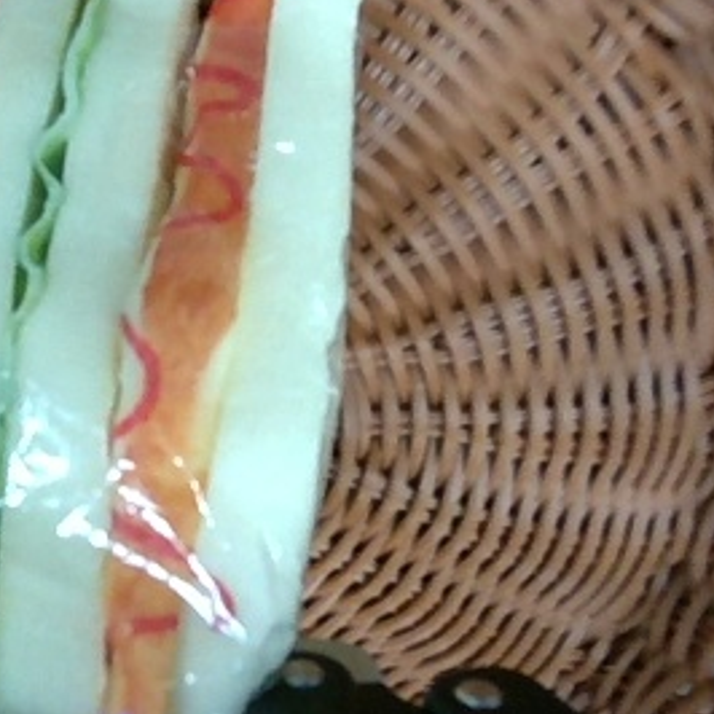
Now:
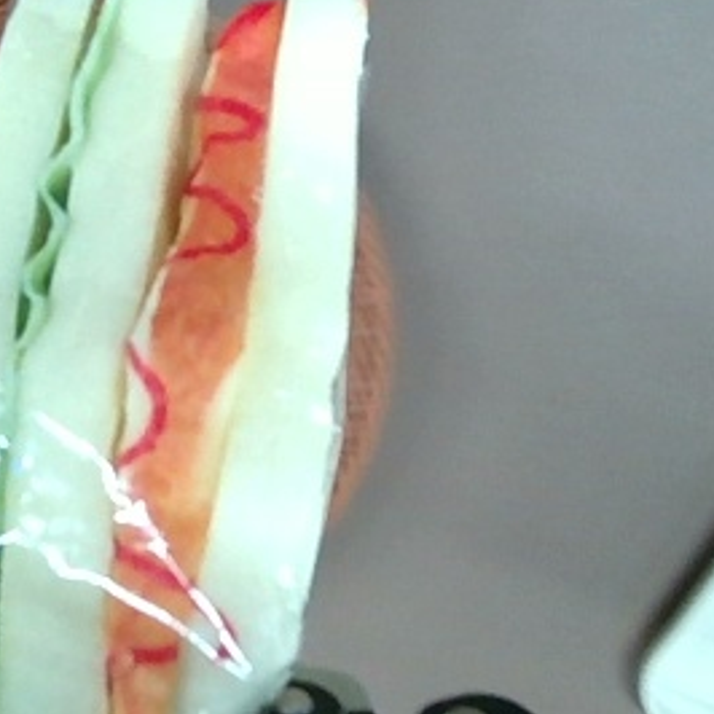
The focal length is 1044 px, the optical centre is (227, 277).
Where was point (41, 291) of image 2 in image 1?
moved
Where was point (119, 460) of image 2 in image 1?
moved
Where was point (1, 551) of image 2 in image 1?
moved
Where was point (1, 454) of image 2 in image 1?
moved
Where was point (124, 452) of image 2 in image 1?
moved
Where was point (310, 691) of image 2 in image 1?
on the gripper
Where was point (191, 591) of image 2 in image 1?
moved
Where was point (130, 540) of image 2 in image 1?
moved
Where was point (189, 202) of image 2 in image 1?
moved
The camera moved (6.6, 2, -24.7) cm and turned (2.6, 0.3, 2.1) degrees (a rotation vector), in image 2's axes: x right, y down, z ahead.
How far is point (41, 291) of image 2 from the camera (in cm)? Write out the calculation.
Match in image 1: it moved, so can't triangulate
Estimated depth ≈ 12.2 cm
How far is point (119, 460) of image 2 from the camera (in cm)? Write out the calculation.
Match in image 1: it moved, so can't triangulate
Estimated depth ≈ 11.4 cm
